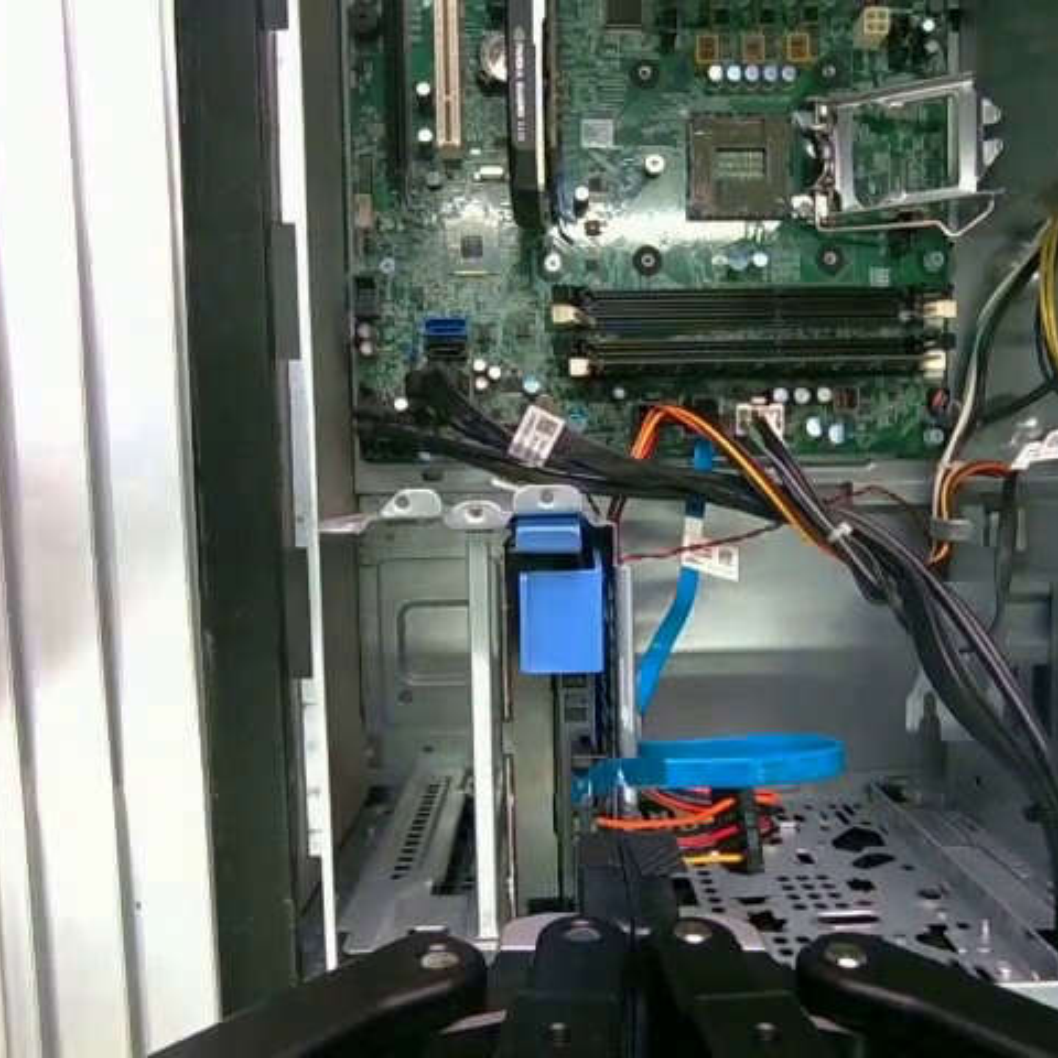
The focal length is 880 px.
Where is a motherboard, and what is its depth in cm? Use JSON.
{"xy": [594, 232], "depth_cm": 35.3}
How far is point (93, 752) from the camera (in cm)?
38.2
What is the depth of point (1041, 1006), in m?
0.10
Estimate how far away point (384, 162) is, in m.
0.35
